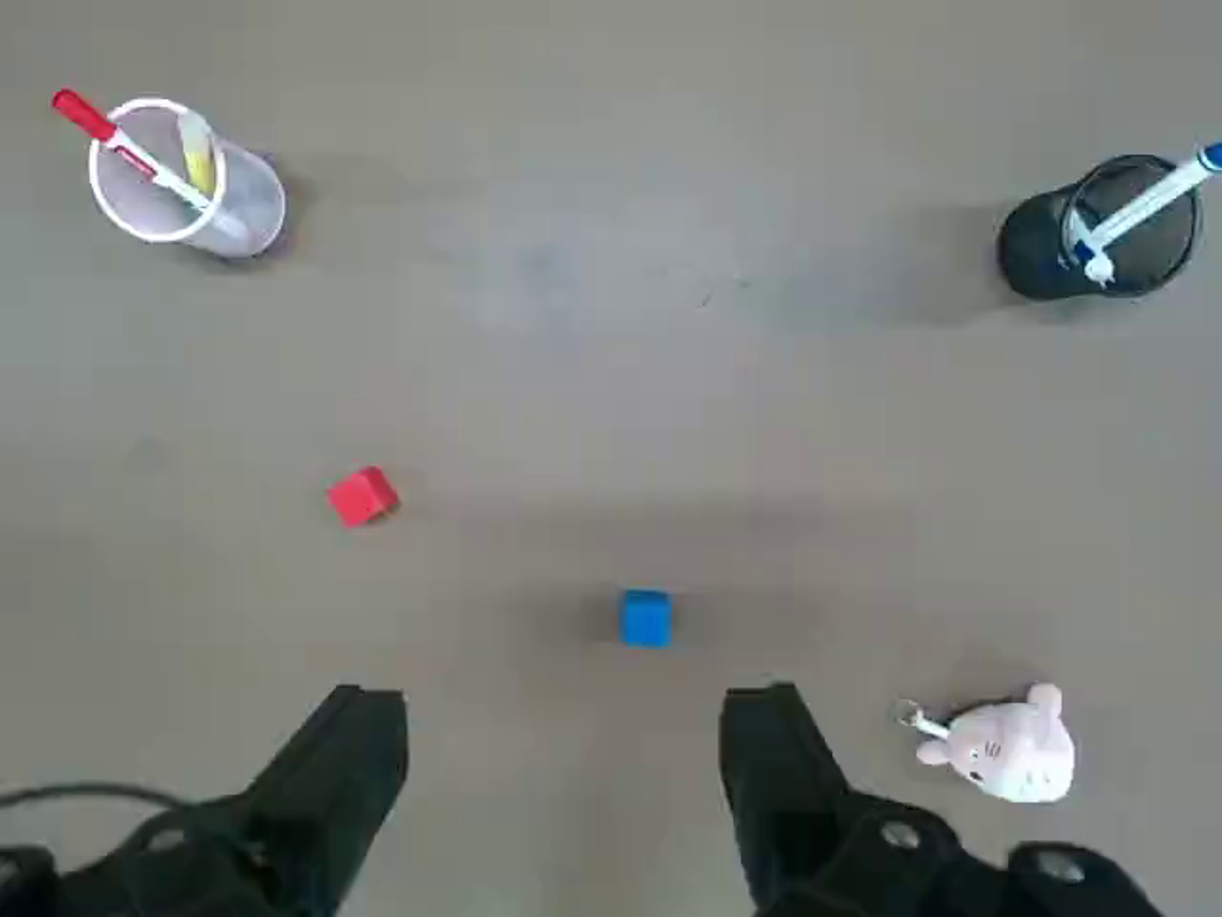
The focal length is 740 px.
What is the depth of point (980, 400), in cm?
59.2
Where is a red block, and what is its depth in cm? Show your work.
Location: (361, 497)
Opposite edges: (336, 513), (388, 482)
Apparent size = √((388 − 336)² + (513 − 482)²) = 61 px
Real size ≈ 4.6 cm
Depth = focal length × real size / apparent size = 740 × 4.6 / 61 = 55.8 cm
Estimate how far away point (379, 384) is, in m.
0.59
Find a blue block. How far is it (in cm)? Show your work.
Location: (646, 618)
Opposite edges: (619, 618), (673, 618)
Apparent size = 673 − 619 = 54 px
Real size ≈ 4.2 cm
Depth = focal length × real size / apparent size = 740 × 4.2 / 54 = 57.6 cm
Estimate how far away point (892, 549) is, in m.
0.61
